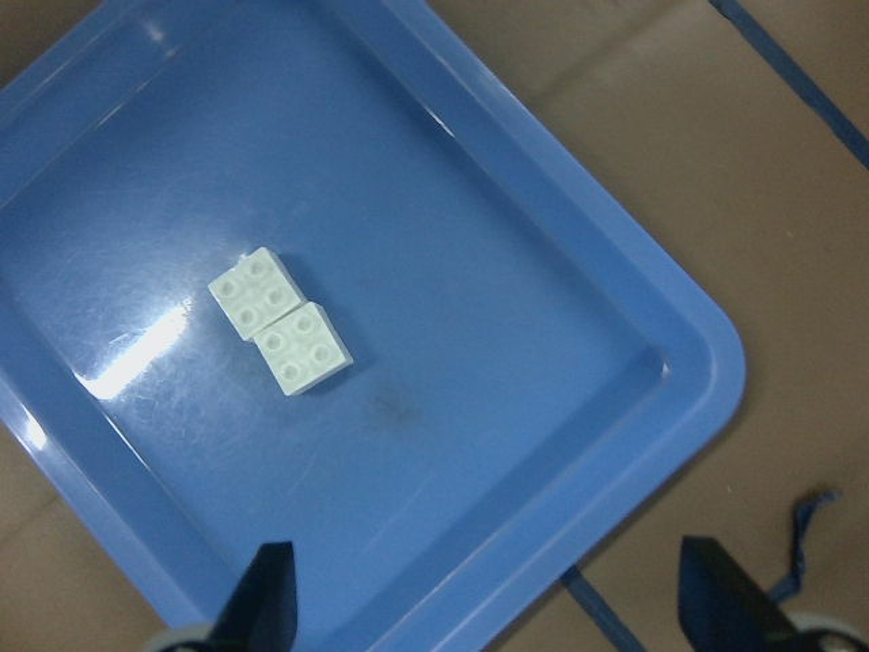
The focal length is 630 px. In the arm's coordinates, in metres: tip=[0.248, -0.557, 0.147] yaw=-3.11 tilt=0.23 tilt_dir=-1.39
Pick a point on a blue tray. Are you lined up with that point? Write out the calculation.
Blue tray: at (545, 367)
Going straight down, the gripper lands at: (474, 481)
Error right in the image ≈ 0.035 m
Error up in the image ≈ 0.052 m
Image right, in the arm's axes = (cos(yaw), sin(yaw)) = (cos(-3.11), sin(-3.11)) = (-1.000, -0.032)
Image up, in the arm's axes = (-sin(yaw), cos(yaw)) = (0.032, -1.000)
Move = error right × image right + error up × image up = 0.035 × (-1.000, -0.032) + 0.052 × (0.032, -1.000) = (-0.033, -0.053) m
Goal = tip + move = (0.248, -0.557) + (-0.033, -0.053) = (0.215, -0.610) m
Distance to move = √((-0.033)² + (-0.053)²) = 0.062 m
Lined up (within 0.02 m)? 0.062 ≥ 0.02, so no
